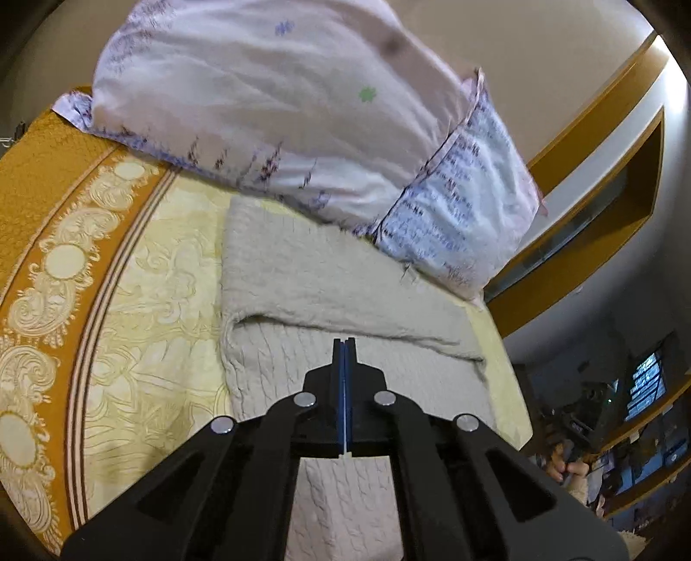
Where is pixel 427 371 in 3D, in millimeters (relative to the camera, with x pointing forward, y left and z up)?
(362, -121, -130)

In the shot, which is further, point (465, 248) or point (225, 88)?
point (465, 248)

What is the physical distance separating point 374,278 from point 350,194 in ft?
0.441

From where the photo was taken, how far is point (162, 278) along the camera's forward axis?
0.193 metres

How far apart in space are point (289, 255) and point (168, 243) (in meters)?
0.142

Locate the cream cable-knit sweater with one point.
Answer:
(346, 302)

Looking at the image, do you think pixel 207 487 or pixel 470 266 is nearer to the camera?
pixel 207 487

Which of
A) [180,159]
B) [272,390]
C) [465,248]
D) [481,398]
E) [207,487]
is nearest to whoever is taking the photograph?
[207,487]

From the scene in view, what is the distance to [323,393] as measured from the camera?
0.085m

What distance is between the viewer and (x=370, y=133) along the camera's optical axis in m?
0.322

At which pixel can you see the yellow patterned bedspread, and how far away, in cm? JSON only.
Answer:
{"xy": [151, 281], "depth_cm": 18.4}

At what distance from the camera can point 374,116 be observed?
298 mm

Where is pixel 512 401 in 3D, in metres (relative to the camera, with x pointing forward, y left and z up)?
(0.538, -0.436, -0.309)

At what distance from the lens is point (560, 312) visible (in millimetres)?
1663

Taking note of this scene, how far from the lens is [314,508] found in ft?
0.496

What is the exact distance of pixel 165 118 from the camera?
208 mm

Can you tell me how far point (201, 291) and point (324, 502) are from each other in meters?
0.211

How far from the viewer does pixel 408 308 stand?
42.9cm

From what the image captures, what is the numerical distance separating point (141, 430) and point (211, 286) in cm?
14.4
